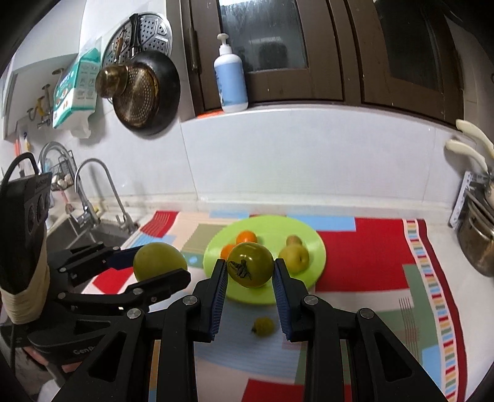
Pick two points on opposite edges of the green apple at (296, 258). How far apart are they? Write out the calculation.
Actual span ≈ 4.7 cm
Edge pixels: (287, 245), (304, 270)
Apparent span = √((304 - 287)² + (270 - 245)²) = 30 px
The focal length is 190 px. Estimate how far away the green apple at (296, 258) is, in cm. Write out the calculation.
Depth = focal length × actual span / apparent span = 190 × 4.7 / 30 = 29.8 cm
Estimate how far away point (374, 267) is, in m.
0.275
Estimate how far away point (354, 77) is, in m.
0.291
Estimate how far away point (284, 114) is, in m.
0.328
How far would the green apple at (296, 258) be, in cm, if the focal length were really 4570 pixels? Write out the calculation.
Depth = focal length × actual span / apparent span = 4570 × 4.7 / 30 = 716.0 cm
